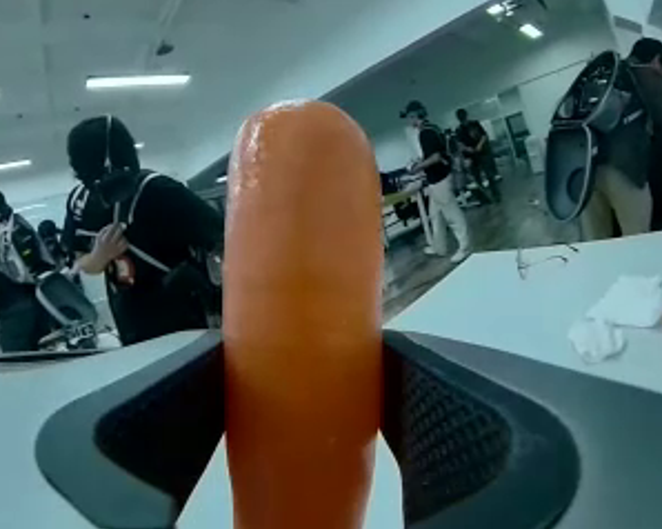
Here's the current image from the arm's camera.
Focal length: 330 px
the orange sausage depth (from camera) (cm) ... 9
